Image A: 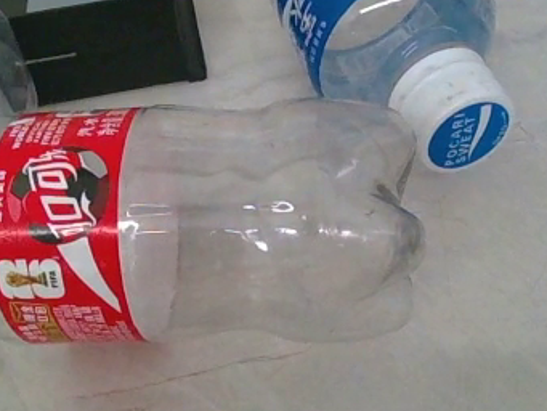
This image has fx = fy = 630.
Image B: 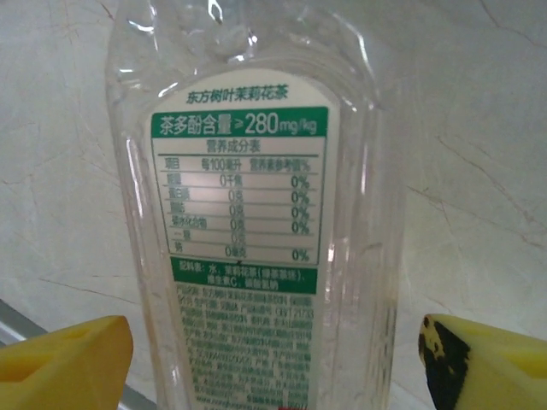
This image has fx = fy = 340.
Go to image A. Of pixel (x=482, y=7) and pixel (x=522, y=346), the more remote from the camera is pixel (x=482, y=7).
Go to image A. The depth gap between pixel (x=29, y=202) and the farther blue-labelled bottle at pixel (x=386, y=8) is 2.0 inches.
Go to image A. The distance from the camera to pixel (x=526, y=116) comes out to 9.0 inches.
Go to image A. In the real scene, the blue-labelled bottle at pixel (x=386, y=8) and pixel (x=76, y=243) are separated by 4.5 inches, point to point.
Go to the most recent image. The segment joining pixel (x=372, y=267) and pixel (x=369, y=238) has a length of 0.4 inches.
